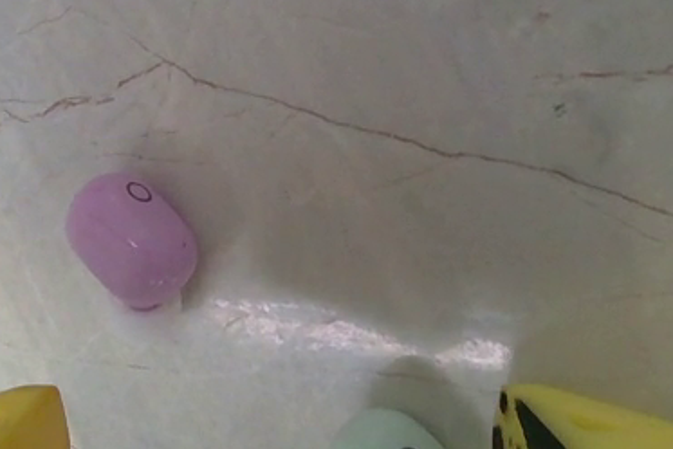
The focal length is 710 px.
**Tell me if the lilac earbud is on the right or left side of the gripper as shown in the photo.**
left

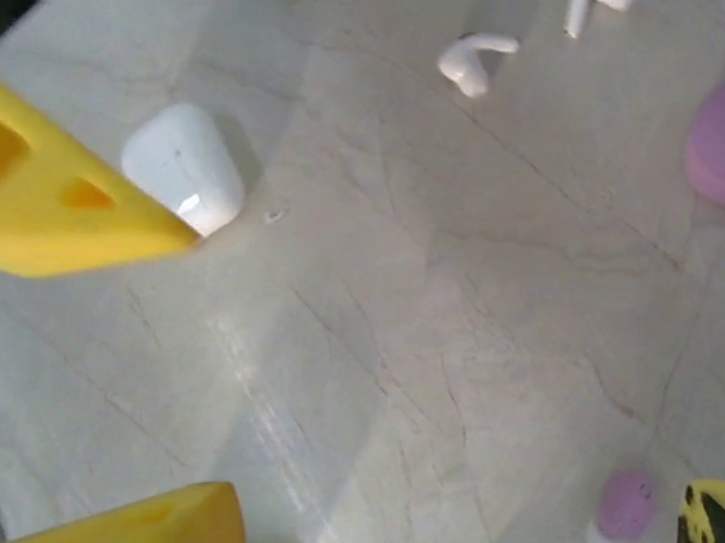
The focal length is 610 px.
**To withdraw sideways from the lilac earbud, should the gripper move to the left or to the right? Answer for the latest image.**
left

